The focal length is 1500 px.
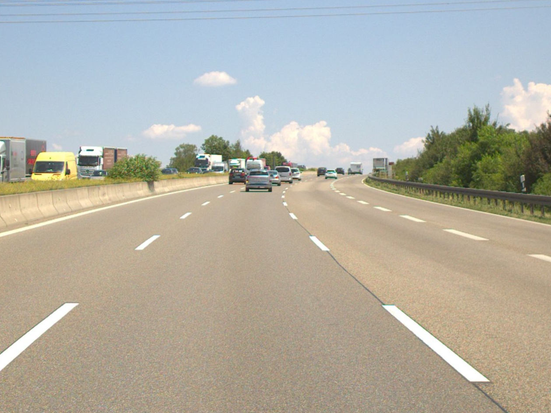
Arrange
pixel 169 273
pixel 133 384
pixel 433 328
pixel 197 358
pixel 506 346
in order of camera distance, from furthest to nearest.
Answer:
1. pixel 169 273
2. pixel 433 328
3. pixel 506 346
4. pixel 197 358
5. pixel 133 384

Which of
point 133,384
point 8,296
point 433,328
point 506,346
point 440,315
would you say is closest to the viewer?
point 133,384

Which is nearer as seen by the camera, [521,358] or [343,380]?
[343,380]

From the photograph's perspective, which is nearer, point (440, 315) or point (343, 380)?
point (343, 380)

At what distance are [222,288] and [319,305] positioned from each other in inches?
99.5

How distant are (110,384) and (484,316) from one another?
6260 mm

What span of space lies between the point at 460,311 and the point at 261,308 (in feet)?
7.25

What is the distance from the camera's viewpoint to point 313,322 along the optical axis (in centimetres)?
1527

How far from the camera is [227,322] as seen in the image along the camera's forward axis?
49.7 feet

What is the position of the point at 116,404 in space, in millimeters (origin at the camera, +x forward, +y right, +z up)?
(9882, -1048, -1299)

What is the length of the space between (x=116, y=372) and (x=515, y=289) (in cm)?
961

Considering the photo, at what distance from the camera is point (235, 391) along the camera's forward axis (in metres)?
10.5

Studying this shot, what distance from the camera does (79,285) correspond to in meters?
19.8

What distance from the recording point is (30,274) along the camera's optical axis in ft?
71.2

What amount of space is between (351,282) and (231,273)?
7.51 feet

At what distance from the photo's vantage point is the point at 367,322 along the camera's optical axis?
15357 mm

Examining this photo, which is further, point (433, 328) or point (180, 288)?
point (180, 288)

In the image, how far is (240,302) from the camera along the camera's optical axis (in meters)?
17.5

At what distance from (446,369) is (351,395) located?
161 centimetres

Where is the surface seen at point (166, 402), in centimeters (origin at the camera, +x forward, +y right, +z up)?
(993, -72, -129)

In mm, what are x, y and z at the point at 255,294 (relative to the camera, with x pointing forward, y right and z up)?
(18639, -244, -1087)

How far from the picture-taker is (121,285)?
65.1 ft

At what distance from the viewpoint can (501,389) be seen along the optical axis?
35.3ft
